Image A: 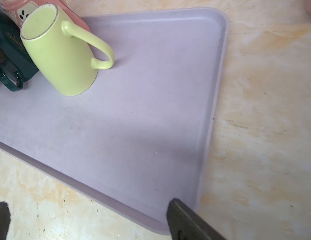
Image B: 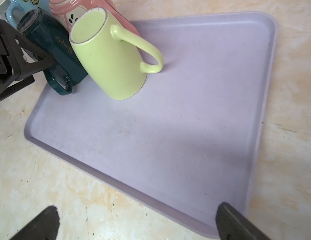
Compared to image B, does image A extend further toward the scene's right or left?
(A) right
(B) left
A
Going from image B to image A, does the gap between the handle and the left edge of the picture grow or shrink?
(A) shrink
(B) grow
A
